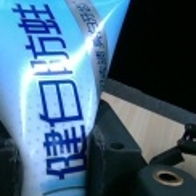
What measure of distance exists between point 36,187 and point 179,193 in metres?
0.030

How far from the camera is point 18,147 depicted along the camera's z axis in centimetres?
7.9

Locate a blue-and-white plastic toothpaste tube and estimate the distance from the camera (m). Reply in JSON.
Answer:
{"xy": [50, 82], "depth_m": 0.084}

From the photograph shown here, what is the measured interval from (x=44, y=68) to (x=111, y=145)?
0.079 ft

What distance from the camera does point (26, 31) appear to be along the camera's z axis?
86mm

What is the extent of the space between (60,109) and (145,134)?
43.3cm

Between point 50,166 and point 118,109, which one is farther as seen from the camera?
point 118,109

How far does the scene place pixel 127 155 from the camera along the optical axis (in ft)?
0.253

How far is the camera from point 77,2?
0.096m

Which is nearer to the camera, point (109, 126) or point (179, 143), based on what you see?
point (109, 126)

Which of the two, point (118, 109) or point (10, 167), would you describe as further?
point (118, 109)

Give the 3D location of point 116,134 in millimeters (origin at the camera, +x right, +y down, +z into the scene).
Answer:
(4, 8, 84)

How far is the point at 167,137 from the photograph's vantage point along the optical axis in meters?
0.516

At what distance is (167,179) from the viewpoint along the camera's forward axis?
0.251 feet

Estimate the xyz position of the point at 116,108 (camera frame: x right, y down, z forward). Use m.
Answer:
(0.024, 0.015, 0.536)

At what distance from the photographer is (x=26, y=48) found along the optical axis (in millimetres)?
84

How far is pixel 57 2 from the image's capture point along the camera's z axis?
0.304 feet

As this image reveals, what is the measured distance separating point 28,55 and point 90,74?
0.016 metres
